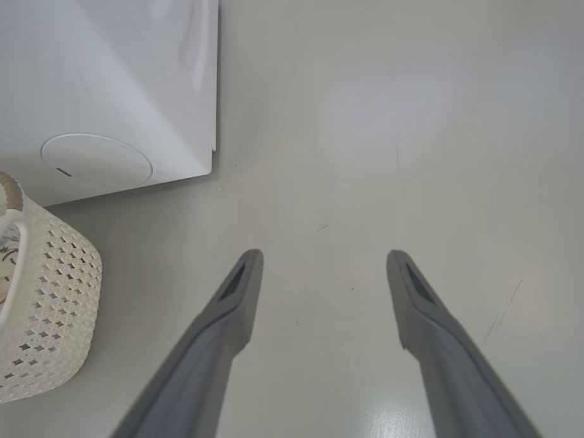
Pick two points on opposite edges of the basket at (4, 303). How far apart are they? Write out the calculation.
Actual span ≈ 19.6 cm
Opposite edges: (4, 174), (4, 402)
Span in the image = 402 - 174 = 228 px
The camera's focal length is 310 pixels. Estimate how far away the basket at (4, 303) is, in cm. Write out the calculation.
Depth = focal length × actual span / span in the image = 310 × 19.6 / 228 = 26.6 cm
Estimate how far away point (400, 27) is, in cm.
48.3
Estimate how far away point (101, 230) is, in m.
0.39
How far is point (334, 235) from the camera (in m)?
0.35
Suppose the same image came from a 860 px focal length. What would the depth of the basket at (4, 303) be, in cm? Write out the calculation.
Depth = focal length × actual span / span in the image = 860 × 19.6 / 228 = 73.9 cm
